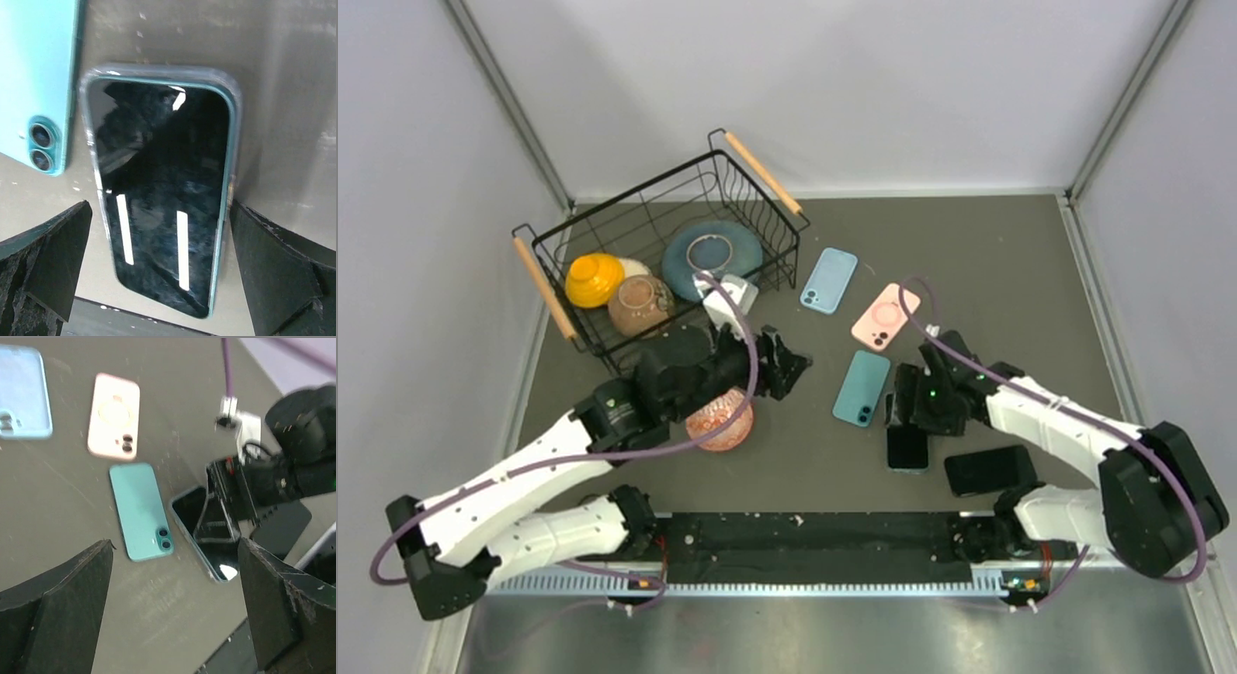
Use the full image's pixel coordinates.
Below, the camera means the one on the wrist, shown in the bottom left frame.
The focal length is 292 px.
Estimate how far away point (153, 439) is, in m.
0.492
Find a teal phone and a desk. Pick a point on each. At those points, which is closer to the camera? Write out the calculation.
Teal phone: pixel (143, 511), depth ≈ 43.3 cm
Desk: pixel (42, 501), depth ≈ 38.8 cm
Depths: 38.8 < 43.3
Closer: desk
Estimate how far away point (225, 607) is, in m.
0.434
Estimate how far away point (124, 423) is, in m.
0.470
